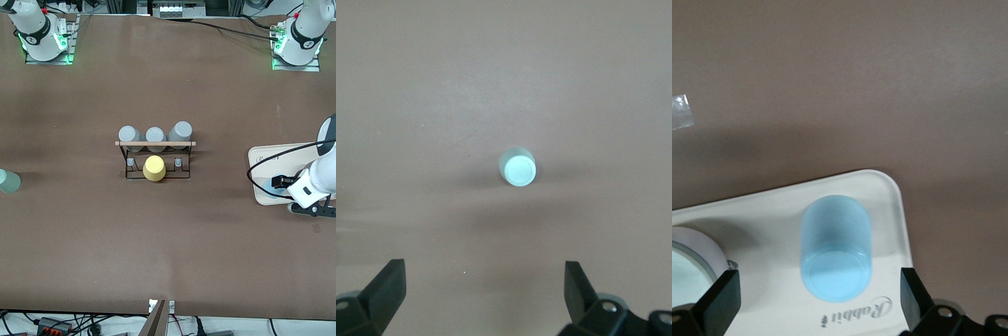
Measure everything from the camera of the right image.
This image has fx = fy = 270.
Operator: From the jaws, how far left or right is the light blue cup @ [837, 248]? Answer in centimetres.
Robot: Right: 0.9 cm
Operator: What forward distance along the gripper's axis separates the fingertips from the cream tray @ [760, 211]?
A: 25.9 cm
B: 12.1 cm
Robot: B
Operator: left or right of the jaws: the cream tray @ [760, 211]
A: right
B: left
Robot: B
Operator: Teleop check — nudging the hand 9 cm forward, would it still be short of the light blue cup @ [837, 248]?
A: Yes
B: No
Robot: B
